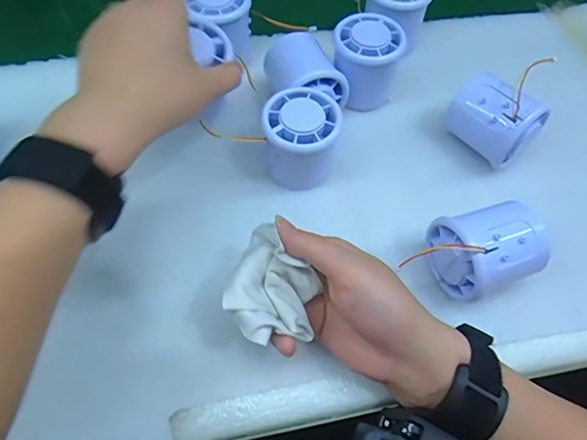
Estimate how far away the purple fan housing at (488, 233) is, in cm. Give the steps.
Endpoints: (429, 270), (541, 221)
True span ≈ 8.0 cm
Span in the image = √((541 - 429)² + (270 - 221)²) = 122 px
Focal length ≈ 450 px
Distance = focal length · true span / span in the image = 450 · 8.0 / 122 = 29.5 cm
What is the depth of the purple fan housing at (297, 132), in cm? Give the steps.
Endpoints: (301, 87), (301, 190)
True span ≈ 7.6 cm
Span in the image = 190 - 87 = 103 px
Distance = focal length · true span / span in the image = 450 · 7.6 / 103 = 33.2 cm
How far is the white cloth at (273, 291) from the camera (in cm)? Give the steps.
Endpoints: (265, 222), (264, 346)
True span ≈ 6.7 cm
Span in the image = √((265 - 264)² + (346 - 222)²) = 124 px
Distance = focal length · true span / span in the image = 450 · 6.7 / 124 = 24.3 cm
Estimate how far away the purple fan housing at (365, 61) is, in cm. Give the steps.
Endpoints: (365, 12), (365, 111)
True span ≈ 8.2 cm
Span in the image = 111 - 12 = 99 px
Distance = focal length · true span / span in the image = 450 · 8.2 / 99 = 37.3 cm
